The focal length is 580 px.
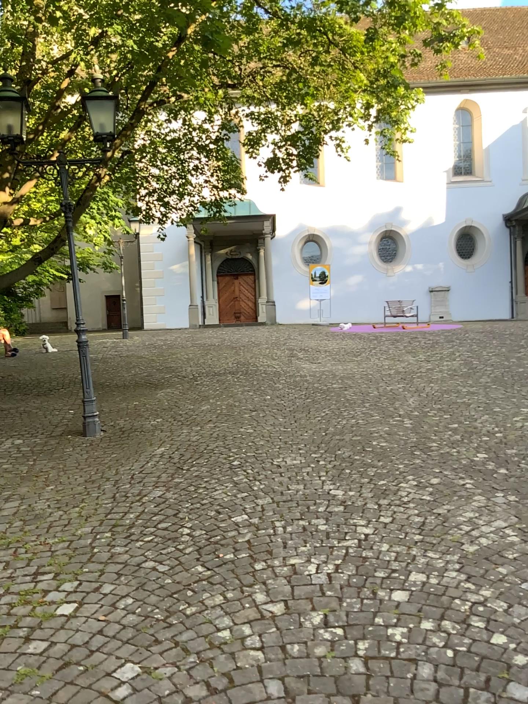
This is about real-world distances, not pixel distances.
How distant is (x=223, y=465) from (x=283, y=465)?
0.47 m

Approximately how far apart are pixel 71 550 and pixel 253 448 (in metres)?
1.98

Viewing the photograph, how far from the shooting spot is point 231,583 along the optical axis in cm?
263

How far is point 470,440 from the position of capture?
4.64 meters

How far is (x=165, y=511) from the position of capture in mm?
3600

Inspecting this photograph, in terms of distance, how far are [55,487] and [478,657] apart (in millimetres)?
3277

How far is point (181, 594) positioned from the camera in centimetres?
257

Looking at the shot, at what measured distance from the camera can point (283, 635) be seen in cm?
221

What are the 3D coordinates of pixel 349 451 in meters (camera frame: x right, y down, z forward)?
(0.68, 0.85, 4.63)

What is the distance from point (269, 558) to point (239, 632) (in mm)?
607

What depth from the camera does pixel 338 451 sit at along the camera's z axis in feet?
15.3

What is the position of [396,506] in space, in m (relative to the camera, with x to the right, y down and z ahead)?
(0.78, 0.94, 3.40)

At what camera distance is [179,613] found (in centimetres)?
242

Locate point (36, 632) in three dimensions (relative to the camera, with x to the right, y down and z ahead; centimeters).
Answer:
(-91, 116, 235)

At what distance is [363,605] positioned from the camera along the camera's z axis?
237cm

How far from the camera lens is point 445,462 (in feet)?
13.6
